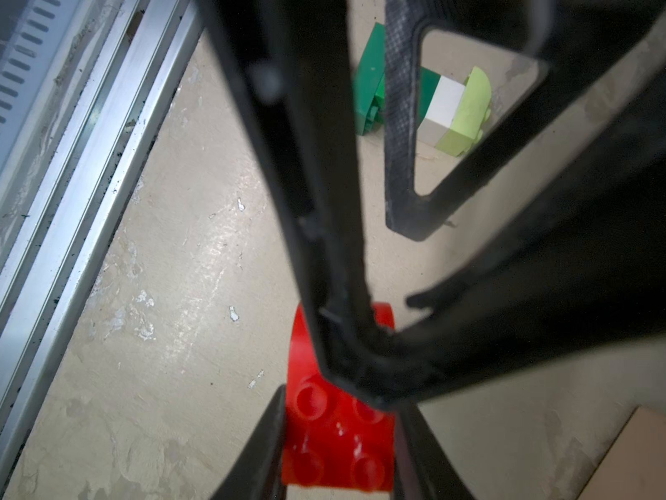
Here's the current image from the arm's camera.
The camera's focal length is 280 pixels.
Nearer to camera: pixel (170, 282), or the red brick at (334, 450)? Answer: red brick at (334, 450)
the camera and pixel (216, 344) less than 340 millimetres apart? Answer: yes
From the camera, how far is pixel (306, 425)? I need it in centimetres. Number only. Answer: 8.1
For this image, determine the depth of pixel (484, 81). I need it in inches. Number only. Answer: 7.7
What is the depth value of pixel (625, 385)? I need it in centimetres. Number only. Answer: 21.9
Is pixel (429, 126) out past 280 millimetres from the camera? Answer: no
